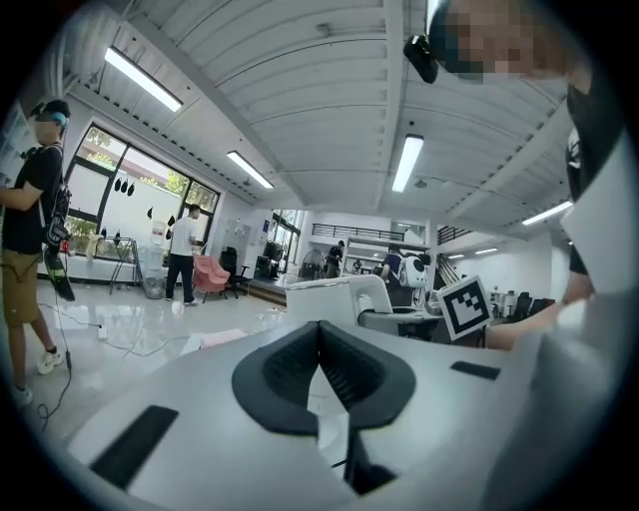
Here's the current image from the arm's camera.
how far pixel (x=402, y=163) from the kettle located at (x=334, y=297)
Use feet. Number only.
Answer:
6.8
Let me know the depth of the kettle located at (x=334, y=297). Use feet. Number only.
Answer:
0.8
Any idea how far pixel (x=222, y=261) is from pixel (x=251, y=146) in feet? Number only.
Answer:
8.4
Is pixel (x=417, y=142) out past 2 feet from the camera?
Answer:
yes
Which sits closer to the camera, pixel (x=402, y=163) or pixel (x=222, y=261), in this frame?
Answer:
pixel (x=402, y=163)
